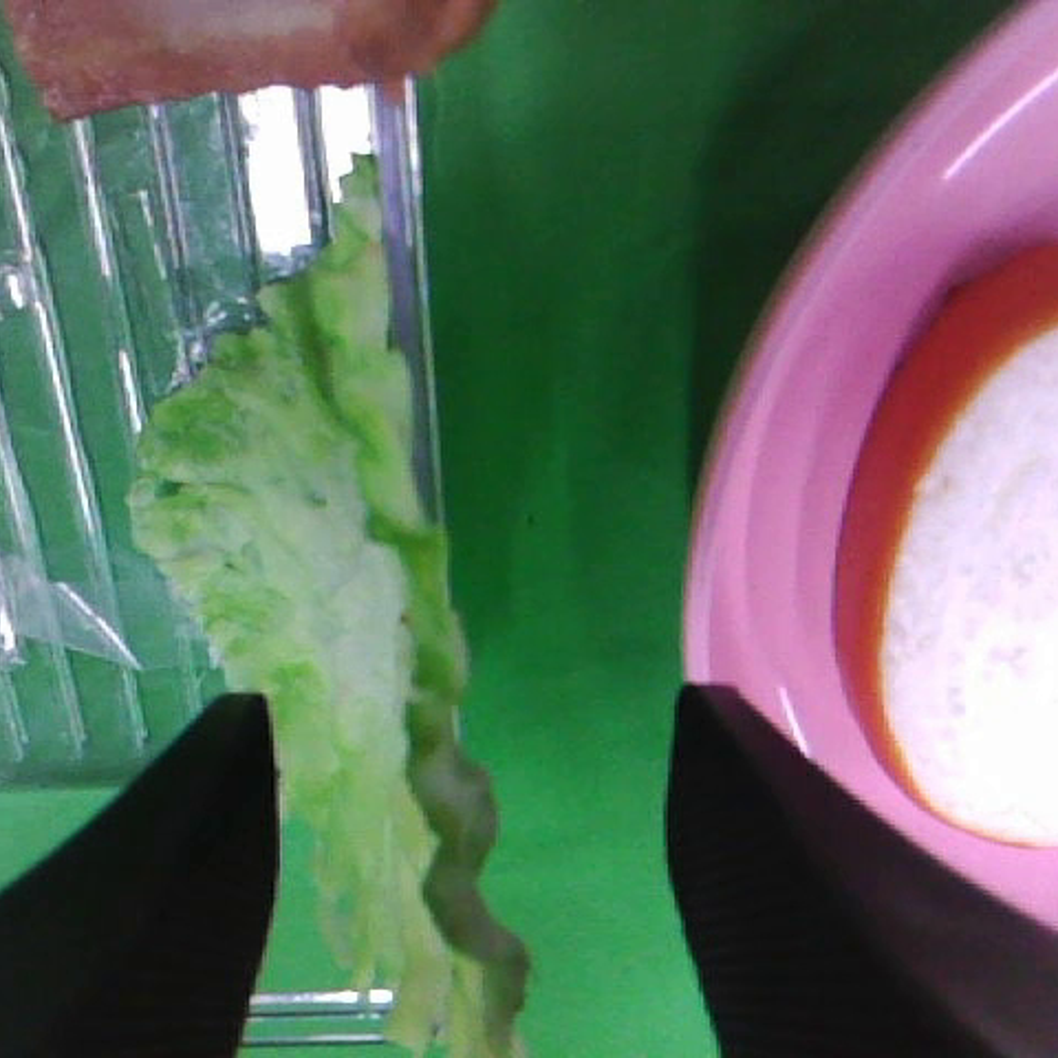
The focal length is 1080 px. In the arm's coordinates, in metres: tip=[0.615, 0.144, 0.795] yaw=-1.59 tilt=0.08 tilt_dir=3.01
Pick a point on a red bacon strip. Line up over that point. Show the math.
Red bacon strip: at (210, 45)
Spot straight below the gripper: (466, 766)
Gap right in the picture: about -0.037 m
Gap up in the picture: about 0.069 m
Picture right, in the arm's axes = (cos(yaw), sin(yaw)) = (cos(-1.59), sin(-1.59)) = (-0.019, -1.000)
Picture up, in the arm's axes = (-sin(yaw), cos(yaw)) = (1.000, -0.019)
Move = gap right * picture right + gap up * picture up = -0.037 * (-0.019, -1.000) + 0.069 * (1.000, -0.019) = (0.070, 0.036) m
New position = tip + move = (0.615, 0.144) + (0.070, 0.036) = (0.685, 0.180) m
Length of the move = sqrt(0.070^2 + 0.036^2) = 0.079 m
Already lined up (within 0.02 m)? 0.079 >= 0.02, so no
